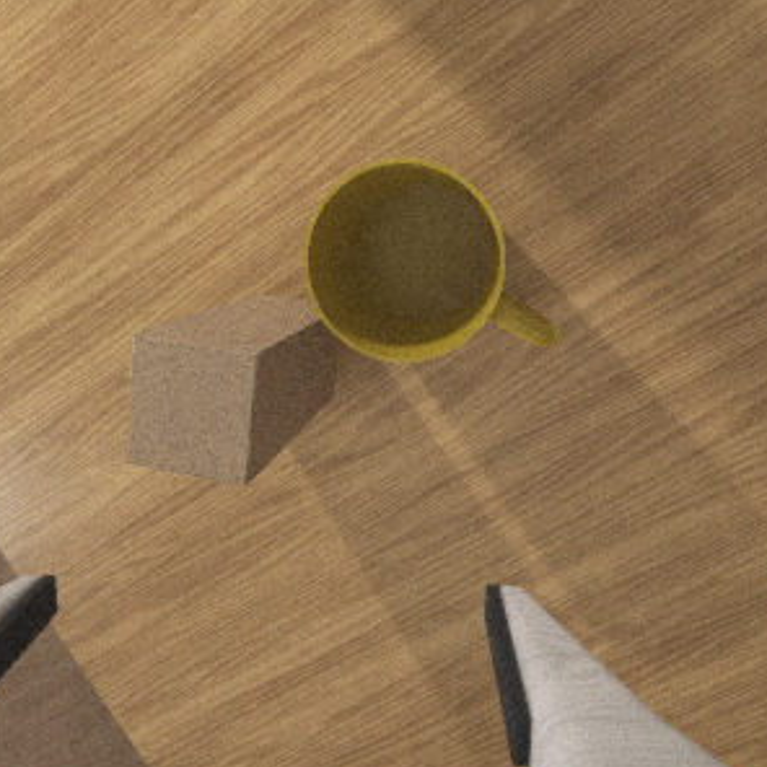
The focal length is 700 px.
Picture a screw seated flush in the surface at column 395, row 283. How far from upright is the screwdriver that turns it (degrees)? 0 degrees.
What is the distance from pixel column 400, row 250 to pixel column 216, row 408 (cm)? 15.4cm.
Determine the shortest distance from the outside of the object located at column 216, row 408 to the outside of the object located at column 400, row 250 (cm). 0.9cm.
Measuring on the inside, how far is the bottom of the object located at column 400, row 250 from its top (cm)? 7.6cm.
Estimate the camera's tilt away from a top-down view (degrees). 17 degrees.
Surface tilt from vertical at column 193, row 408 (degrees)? 90 degrees.
